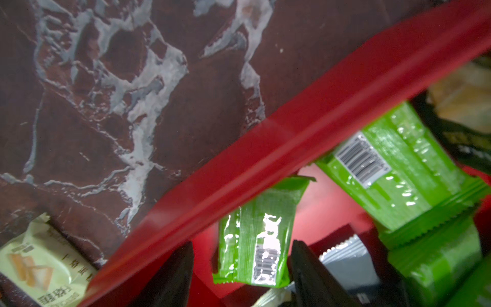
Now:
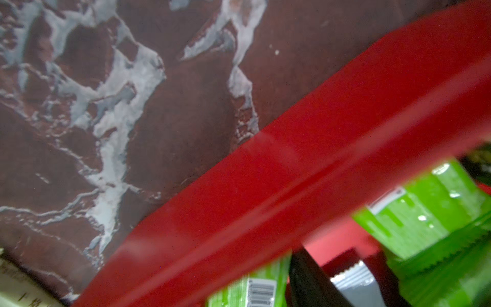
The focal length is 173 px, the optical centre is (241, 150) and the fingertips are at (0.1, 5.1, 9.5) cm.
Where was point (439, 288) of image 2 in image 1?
[422, 255]
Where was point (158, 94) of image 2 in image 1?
[181, 86]
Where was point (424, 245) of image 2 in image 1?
[409, 217]
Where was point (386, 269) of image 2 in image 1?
[378, 243]
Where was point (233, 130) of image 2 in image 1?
[243, 117]
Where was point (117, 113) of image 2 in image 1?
[148, 102]
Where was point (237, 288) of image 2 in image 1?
[246, 251]
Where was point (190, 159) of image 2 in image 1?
[206, 142]
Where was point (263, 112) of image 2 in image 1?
[269, 101]
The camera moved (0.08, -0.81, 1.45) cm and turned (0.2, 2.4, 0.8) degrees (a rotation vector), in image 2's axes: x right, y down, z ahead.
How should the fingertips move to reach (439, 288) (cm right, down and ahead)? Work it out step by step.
Match in image 1: (422, 255)
Lens distortion: small
Without the rotation = (422, 255) rotated by (-0.2, -2.4, -0.8) degrees = (409, 249)
Shift in y = 249 - 288 = -39 px
Pixels from centre = 249 - 150 = 99 px
Depth = (focal length × move down - pixels from centre × move ahead) / shift = (173 × (-0.81) - 99 × 1.45) / (-39) = (-140.13 - 143.55) / (-39) = -283.68 / (-39) = 7.3 cm
Right of the camera ≈ 8.4 cm
Down from the camera ≈ 5.4 cm
Offset = (right, down, depth) - fingertips = (8.4, 5.4, 7.3) - (0.1, 5.1, 9.5) = (8.3, 0.3, -2.2) cm
Between the fingers? no
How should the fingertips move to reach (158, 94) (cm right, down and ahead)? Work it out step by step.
Match in image 1: (181, 86)
Lens distortion: small
Without the rotation = (181, 86) rotated by (-0.2, -2.4, -0.8) degrees = (172, 87)
Shift in x = 172 - 158 = 14 px
Pixels from centre = 172 - 241 = -69 px
Depth = (focal length × move right - pixels from centre × move ahead) / shift = (173 × 0.08 - (-69) × 1.45) / 14 = (13.84 - (-100.05)) / 14 = 113.89 / 14 = 8.1 cm
Right of the camera = (x - centre x) × depth / focal length = (158 - 241) × 8.1 / 173 = -3.9 cm
Down from the camera = (y - centre y) × depth / focal length = (94 - 150) × 8.1 / 173 = -2.6 cm
Offset = (right, down, depth) - fingertips = (-3.9, -2.6, 8.1) - (0.1, 5.1, 9.5) = (-4.0, -7.7, -1.4) cm
Between the fingers? no
